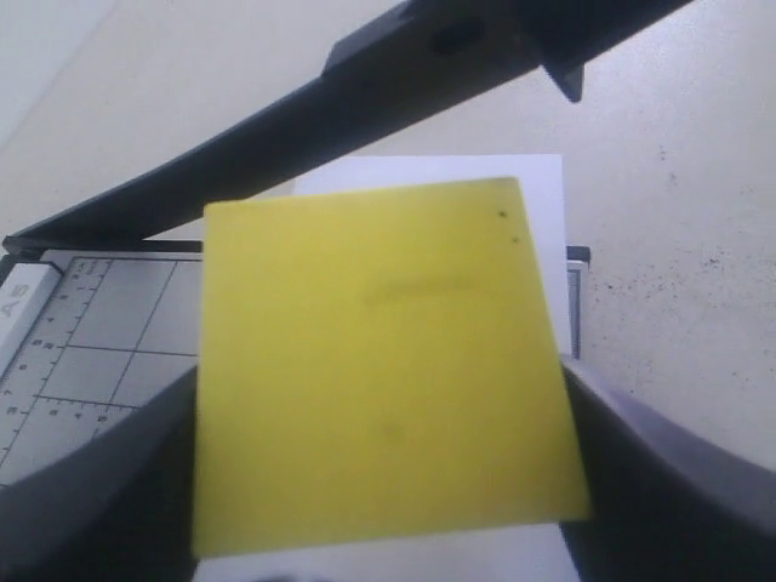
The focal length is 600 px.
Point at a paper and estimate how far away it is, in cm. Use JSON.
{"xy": [381, 399], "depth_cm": 9.8}
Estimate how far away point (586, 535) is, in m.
0.085
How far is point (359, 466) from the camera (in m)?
0.094
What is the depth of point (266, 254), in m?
0.109
